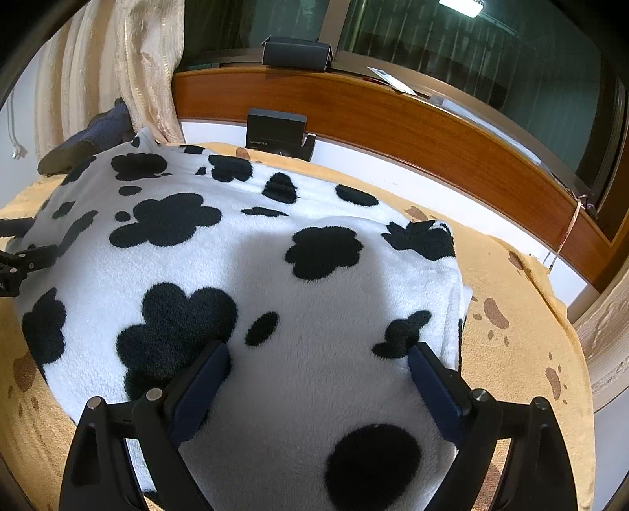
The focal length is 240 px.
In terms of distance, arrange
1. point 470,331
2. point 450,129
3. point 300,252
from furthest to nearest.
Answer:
1. point 450,129
2. point 470,331
3. point 300,252

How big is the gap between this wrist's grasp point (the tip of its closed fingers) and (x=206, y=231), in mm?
96

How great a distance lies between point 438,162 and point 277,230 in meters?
0.299

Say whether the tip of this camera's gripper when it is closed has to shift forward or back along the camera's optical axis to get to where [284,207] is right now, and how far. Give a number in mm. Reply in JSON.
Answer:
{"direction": "forward", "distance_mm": 63}

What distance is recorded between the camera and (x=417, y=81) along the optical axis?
29.6 centimetres

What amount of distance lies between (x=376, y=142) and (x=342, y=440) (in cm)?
37.4

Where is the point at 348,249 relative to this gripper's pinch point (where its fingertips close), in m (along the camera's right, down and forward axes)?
(0.017, -0.051, 0.016)

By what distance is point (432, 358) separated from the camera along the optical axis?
9.0cm

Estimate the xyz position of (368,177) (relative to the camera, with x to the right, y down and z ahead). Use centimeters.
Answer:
(8.3, -16.0, 36.8)

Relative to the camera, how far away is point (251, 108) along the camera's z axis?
1.087ft

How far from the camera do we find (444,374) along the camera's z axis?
80 mm

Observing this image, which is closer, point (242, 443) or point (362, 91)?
point (242, 443)

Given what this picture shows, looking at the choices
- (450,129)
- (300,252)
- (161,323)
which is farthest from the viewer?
(450,129)

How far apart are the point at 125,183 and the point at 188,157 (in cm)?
8.6

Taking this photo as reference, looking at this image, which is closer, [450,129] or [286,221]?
[286,221]

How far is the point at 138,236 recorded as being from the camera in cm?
11.8

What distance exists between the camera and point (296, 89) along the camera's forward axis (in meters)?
0.296

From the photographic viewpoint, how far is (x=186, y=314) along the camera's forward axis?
10.3cm

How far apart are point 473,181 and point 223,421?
0.418 metres

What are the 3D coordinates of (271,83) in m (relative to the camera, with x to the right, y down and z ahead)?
(-0.076, -0.313, 0.297)

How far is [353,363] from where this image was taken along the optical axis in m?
0.100

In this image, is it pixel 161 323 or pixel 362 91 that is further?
pixel 362 91

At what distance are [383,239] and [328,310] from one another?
0.076 meters

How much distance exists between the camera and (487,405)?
58 mm

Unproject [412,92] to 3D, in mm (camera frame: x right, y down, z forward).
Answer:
(147, -281, 272)

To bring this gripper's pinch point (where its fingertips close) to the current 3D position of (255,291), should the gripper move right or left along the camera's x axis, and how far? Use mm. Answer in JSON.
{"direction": "left", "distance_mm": 33}

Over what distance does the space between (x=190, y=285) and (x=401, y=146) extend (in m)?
0.345
